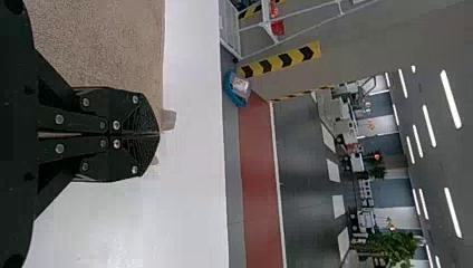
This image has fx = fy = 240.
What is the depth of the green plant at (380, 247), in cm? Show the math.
Actual size ≈ 184.8 cm
Opposite edges: (353, 245), (414, 250)
Apparent size = √((414 − 353)² + (250 − 245)²) = 61 px
Distance from the camera = focal length × actual size ÷ apparent size = 240 × 184.8 ÷ 61 = 727.1 cm
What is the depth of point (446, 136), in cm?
569.9
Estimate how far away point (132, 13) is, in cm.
27.5
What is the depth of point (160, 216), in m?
0.278
